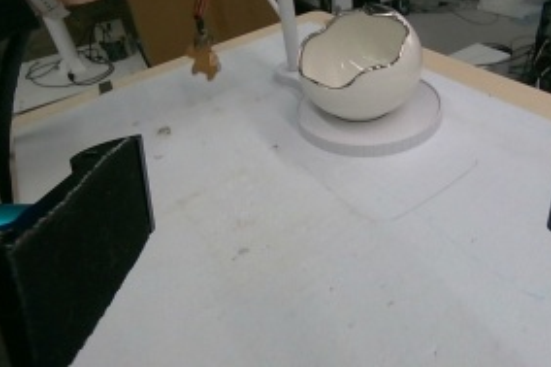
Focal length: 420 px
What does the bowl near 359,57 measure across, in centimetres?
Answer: Roughly 12.6 cm.
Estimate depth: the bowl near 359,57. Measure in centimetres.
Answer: About 49.4 cm.
